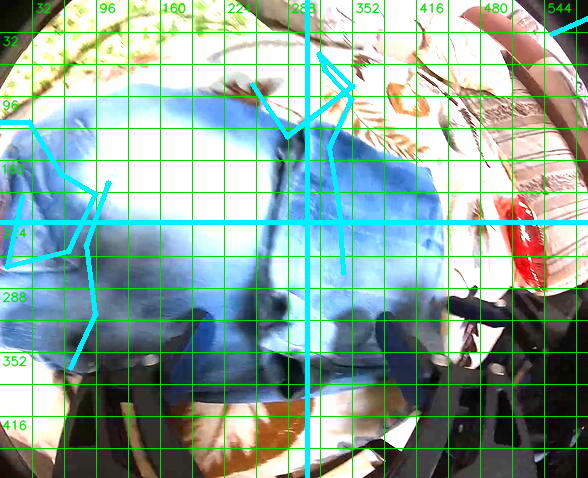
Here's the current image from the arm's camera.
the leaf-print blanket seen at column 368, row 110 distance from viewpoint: 24.3 cm
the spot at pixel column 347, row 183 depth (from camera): 14.4 cm
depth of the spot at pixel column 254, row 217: 13.6 cm
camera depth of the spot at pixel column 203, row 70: 19.3 cm
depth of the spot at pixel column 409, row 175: 15.1 cm
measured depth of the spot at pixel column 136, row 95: 9.5 cm
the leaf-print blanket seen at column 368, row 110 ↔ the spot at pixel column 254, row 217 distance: 23.2 cm
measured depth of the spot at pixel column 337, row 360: 10.6 cm
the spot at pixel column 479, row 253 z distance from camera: 21.8 cm
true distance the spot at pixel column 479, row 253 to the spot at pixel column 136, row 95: 38.2 cm
